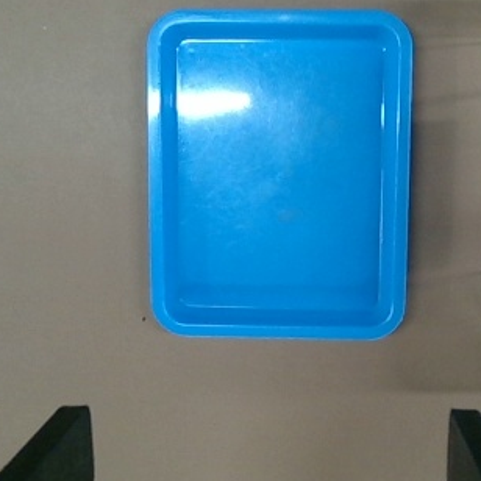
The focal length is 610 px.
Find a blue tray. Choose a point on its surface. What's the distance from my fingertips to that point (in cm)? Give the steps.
Where the fingertips would meet: at (270, 444), depth: about 16.4 cm
Blue tray: at (280, 108), depth: about 63.3 cm
Forward = object depth - fingertip depth = 63.3 - 16.4 = 46.9 cm
Right of the fingertips: about -1.9 cm
Down from the fingertips: about -17.5 cm
Straight-line distance = sqrt(forward^2 + right^2 + down^2) = sqrt(46.9^2 + (-1.9)^2 + (-17.5)^2) = 50.1 cm
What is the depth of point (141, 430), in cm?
67.8
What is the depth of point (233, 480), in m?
0.684
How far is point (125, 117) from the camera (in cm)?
63.8
